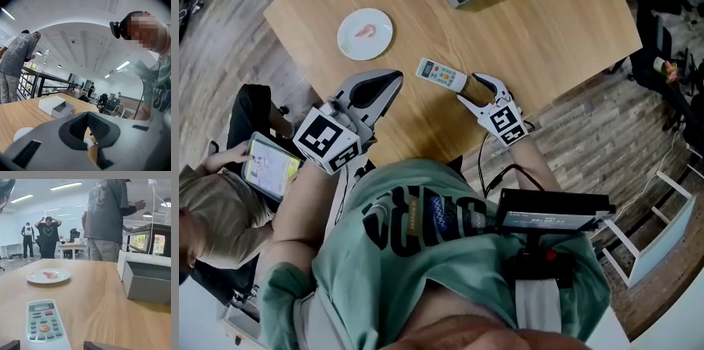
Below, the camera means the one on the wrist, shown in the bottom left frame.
- Let me know the depth of the white remote control @ (48, 332).
- 5.3 in.
- what depth is the spot at (90, 268) at
- 20.3 in.
- the camera and the white plate @ (48, 277) more than 7.5 in apart?
- Yes.
- How much distance separates the camera from the spot at (57, 279)?
- 13.3 in.
- Work out how far the spot at (61, 231) is from the camera's viewpoint.
- 215.5 in.
- depth check: the spot at (105, 227) vs the spot at (23, 296), which is farther
- The spot at (105, 227).
